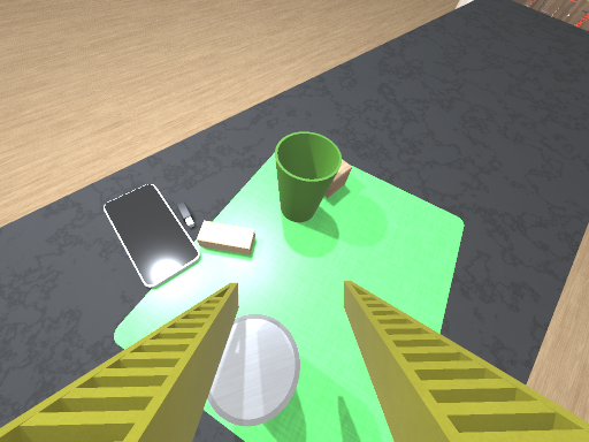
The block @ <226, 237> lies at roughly 31.7 cm from the camera.
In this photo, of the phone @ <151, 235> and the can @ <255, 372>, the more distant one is the phone.
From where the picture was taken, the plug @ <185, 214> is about 34.1 cm away.
